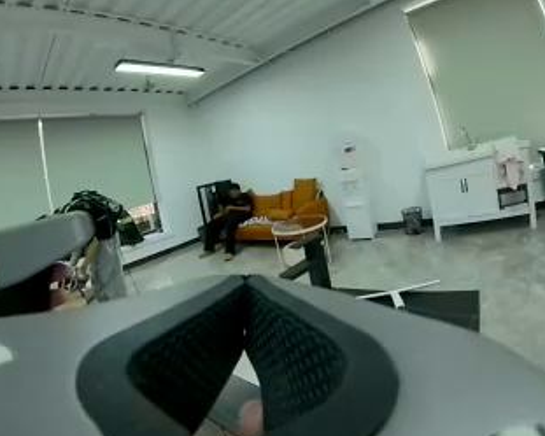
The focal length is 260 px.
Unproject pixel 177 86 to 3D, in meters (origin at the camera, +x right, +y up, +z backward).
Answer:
(-1.621, 2.184, -3.868)

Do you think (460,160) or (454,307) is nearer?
(454,307)

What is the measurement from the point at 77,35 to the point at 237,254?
307.6cm

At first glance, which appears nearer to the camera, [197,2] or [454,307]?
[454,307]

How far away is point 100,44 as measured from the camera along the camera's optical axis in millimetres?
1923

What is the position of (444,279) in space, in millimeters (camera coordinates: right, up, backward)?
(1251, -503, -1827)

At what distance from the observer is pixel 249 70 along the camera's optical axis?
3.551m

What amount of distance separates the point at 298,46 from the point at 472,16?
7.062ft

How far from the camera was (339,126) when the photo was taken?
3094mm

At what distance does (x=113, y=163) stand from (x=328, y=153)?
10.668 feet

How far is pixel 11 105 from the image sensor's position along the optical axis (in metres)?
2.265

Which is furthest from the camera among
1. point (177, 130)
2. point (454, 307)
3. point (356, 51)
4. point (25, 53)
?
point (177, 130)

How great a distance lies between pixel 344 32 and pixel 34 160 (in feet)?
14.956

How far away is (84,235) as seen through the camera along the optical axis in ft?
0.529

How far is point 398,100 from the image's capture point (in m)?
2.609

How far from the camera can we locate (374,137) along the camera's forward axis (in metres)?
2.905

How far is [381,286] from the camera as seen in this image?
6.708ft

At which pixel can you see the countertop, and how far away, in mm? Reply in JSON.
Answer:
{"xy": [454, 310], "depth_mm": 520}
